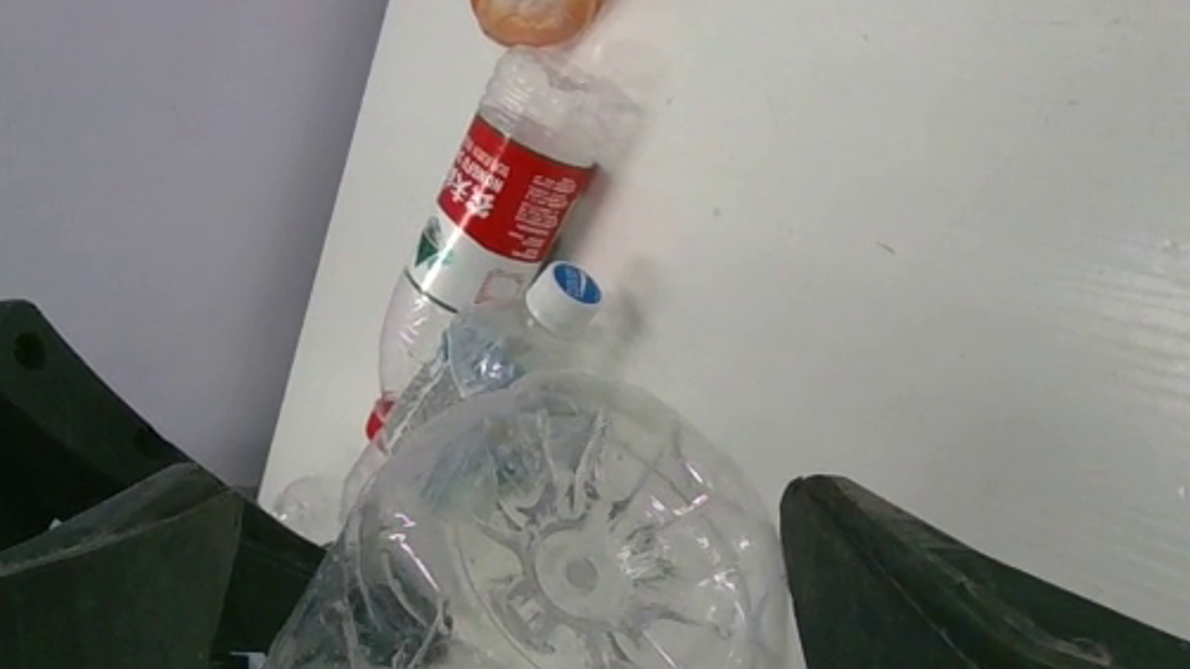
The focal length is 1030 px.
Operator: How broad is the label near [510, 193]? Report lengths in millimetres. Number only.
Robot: 60
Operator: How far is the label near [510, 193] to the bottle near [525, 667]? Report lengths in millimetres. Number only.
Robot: 367
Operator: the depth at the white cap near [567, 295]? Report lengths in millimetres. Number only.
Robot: 444
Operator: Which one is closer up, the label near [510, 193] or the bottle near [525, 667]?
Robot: bottle
